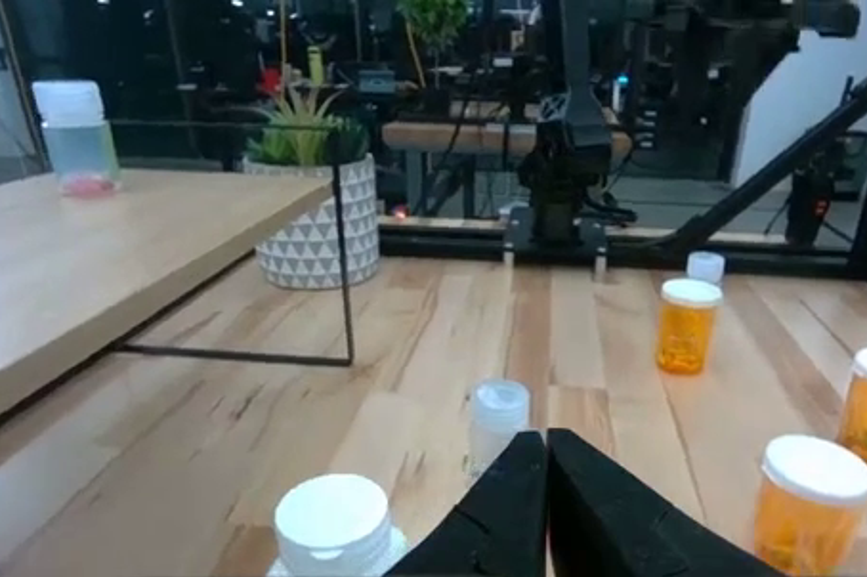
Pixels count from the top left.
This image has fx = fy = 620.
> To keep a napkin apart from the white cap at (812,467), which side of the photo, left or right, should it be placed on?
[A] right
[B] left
B
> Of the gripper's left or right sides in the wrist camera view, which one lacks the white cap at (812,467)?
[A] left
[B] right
A
